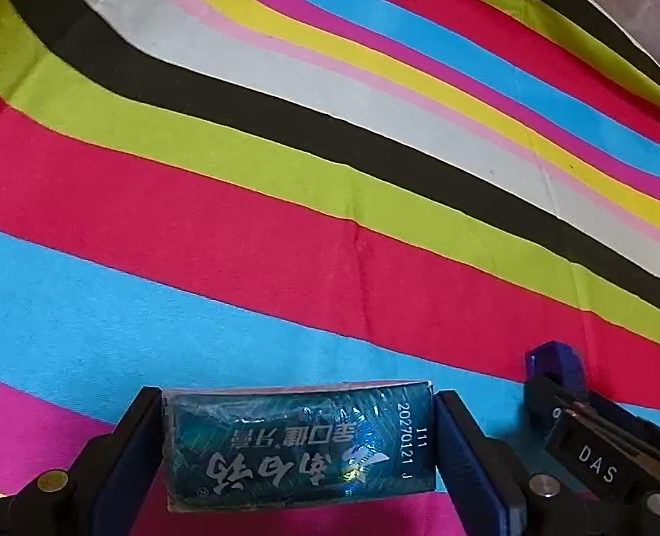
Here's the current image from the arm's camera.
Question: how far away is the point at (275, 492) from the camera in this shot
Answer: approx. 9.1 cm

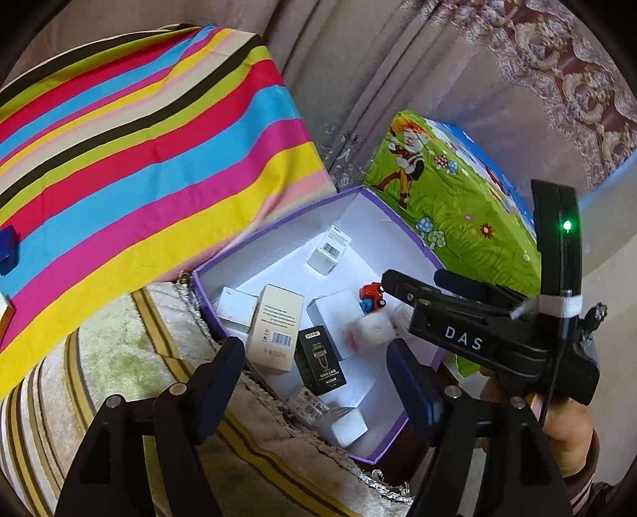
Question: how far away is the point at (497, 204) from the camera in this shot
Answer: approx. 47.1 cm

